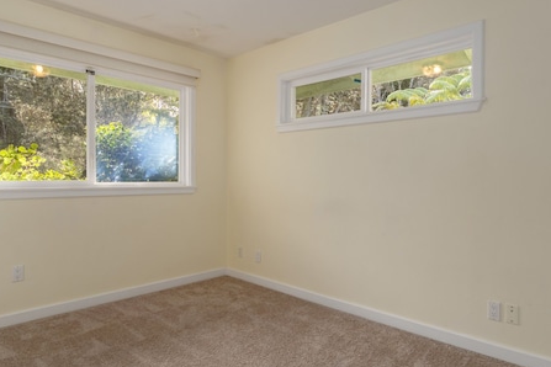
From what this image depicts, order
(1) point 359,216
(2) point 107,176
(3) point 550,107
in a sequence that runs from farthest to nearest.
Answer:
(2) point 107,176
(1) point 359,216
(3) point 550,107

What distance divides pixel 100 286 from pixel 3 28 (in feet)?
6.87

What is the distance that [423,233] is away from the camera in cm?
251

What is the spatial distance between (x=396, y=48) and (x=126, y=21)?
225 centimetres

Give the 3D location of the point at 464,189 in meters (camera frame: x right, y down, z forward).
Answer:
(1.24, 0.04, 2.30)

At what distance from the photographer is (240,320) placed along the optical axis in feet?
9.46

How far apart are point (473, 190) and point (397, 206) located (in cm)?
56

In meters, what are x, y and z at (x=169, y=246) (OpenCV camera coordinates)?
(-1.03, 0.63, 3.76)

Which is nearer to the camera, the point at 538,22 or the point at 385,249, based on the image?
the point at 538,22

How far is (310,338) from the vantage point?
254 cm

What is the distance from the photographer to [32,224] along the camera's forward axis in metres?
3.00

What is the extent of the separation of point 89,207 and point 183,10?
180 centimetres

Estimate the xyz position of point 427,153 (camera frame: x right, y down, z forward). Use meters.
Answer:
(1.06, -0.21, 2.48)

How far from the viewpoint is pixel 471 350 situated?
2.24 m

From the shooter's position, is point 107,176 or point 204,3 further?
point 107,176

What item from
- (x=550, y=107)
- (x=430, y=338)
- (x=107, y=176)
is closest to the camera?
(x=550, y=107)

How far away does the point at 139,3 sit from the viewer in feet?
9.45

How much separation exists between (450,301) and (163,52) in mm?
3306

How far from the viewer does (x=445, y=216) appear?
2.39 metres

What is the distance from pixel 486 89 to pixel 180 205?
2918 millimetres

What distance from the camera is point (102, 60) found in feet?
10.8

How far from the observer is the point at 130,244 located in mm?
3504

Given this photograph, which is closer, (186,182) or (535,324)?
(535,324)
